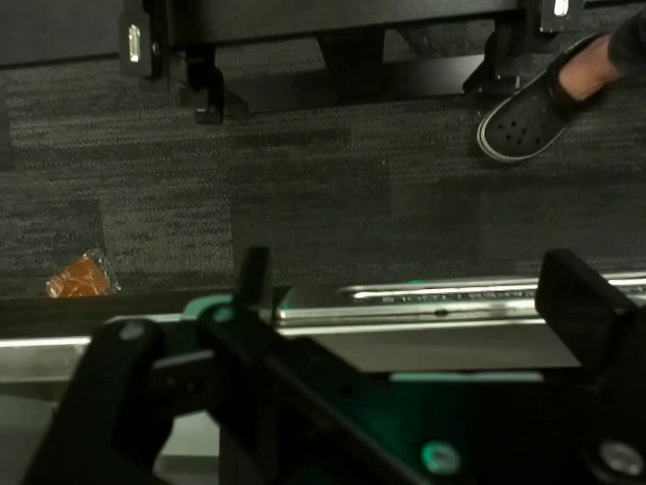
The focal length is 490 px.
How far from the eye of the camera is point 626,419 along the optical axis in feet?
0.25

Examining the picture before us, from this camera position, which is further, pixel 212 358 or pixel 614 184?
pixel 614 184

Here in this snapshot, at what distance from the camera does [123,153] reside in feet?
3.96

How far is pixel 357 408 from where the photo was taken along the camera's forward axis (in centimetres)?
7.8

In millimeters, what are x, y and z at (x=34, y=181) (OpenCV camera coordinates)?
(-727, -154, 1238)

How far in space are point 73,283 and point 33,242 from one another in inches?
5.87

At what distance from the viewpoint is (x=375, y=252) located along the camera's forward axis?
3.770 ft

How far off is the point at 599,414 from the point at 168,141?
1.22 meters

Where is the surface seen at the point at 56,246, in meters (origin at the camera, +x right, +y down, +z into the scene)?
(-0.675, 0.010, 1.242)

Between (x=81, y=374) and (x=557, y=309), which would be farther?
(x=557, y=309)

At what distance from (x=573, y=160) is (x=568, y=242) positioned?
17.8cm

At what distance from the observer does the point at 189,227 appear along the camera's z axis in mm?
1197

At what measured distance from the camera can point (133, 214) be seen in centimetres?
121.2

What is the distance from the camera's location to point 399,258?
3.752ft

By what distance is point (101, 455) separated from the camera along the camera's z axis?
74mm

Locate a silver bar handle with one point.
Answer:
(422, 296)

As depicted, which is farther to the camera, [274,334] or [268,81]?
[268,81]

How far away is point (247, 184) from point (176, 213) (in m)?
0.19
